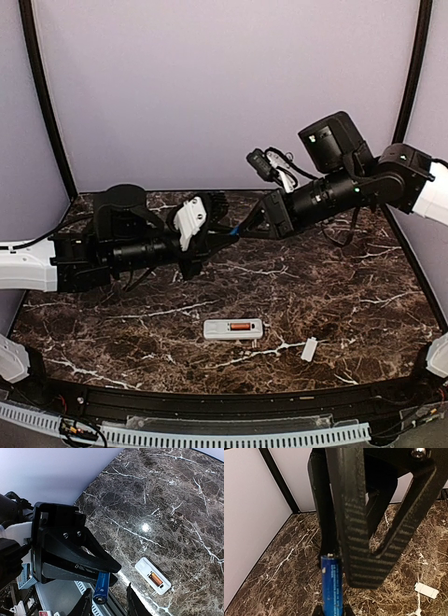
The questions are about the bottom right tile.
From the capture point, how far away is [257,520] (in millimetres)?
695

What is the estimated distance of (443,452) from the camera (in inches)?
2.43

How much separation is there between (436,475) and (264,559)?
685 mm

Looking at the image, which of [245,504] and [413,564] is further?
[245,504]

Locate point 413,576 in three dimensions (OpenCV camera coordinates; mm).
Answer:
(192, 112, 384)

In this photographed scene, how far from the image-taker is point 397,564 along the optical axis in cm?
43.1

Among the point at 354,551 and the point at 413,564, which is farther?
the point at 413,564

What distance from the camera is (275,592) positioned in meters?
0.493

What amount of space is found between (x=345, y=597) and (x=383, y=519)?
30.7 centimetres

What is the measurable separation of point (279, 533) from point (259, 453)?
39.9 cm

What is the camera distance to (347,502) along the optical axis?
0.061 meters

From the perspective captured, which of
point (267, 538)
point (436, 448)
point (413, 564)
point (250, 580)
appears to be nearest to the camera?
point (436, 448)

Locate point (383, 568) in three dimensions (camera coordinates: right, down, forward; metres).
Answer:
(0.020, 0.016, 0.070)

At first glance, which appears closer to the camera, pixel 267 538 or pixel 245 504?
pixel 245 504

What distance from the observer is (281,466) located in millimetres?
775

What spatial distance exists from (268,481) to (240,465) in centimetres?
17.4

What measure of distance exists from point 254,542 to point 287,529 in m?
0.160

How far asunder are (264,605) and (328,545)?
477 mm

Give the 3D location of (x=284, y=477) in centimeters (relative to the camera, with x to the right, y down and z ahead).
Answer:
(-26.3, -27.5, 81.6)

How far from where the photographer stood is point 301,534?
687mm

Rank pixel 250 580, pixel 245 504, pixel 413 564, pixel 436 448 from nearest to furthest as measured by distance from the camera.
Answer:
1. pixel 436 448
2. pixel 413 564
3. pixel 250 580
4. pixel 245 504

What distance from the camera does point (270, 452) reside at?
0.725 meters

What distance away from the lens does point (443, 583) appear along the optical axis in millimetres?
335
